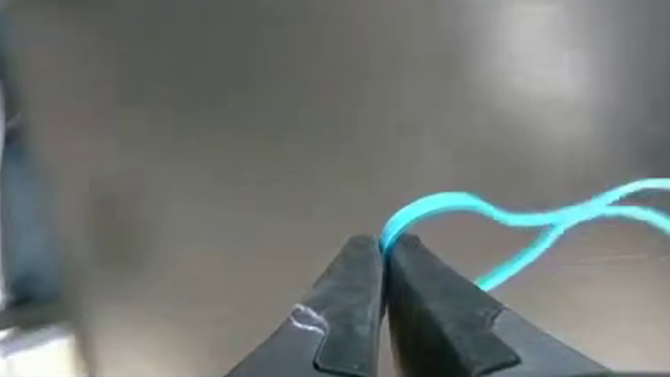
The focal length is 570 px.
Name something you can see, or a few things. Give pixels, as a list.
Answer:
- light-blue rubber band (655, 213)

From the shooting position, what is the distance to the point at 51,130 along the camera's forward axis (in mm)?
315

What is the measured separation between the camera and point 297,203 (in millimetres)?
245

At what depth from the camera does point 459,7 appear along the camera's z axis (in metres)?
0.199

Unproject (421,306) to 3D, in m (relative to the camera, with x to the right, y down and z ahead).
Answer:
(0.012, 0.016, 0.077)

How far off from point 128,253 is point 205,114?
9.4 cm

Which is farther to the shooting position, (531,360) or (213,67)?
(213,67)

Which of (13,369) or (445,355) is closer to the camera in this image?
(445,355)

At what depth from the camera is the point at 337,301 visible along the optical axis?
76mm

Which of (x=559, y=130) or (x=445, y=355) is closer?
(x=445, y=355)

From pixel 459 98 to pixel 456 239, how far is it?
53mm

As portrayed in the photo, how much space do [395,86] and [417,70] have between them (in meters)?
0.011

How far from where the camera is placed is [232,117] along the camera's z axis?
254 millimetres

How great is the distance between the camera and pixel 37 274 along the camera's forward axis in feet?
1.121

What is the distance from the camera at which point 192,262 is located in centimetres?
28.1

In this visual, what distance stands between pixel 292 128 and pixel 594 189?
12.0cm

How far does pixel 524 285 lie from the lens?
0.671 feet

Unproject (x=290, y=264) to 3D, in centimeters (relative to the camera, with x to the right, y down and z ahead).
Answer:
(-1.9, 3.3, 25.2)
